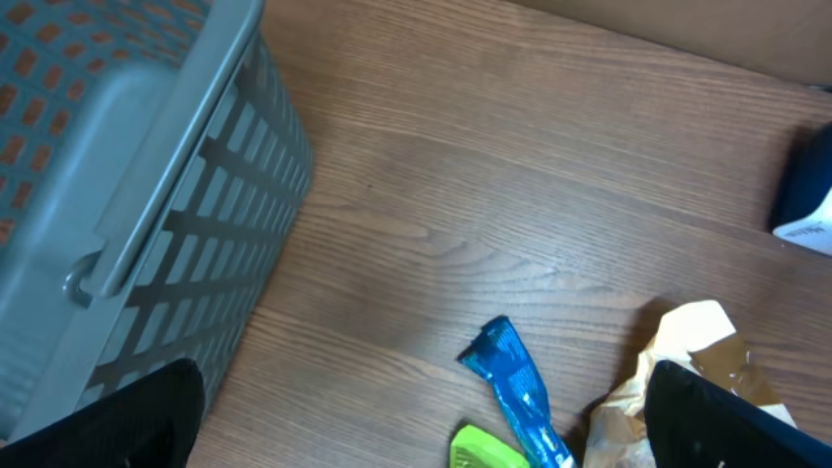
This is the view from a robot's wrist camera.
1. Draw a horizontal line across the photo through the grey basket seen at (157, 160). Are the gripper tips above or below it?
below
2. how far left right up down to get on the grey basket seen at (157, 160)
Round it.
left 9cm, then up 3cm
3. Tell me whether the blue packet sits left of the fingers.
no
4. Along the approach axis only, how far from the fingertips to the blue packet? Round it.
22cm
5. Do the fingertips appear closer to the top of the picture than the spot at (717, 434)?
yes
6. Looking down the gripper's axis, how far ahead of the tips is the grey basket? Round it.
7cm
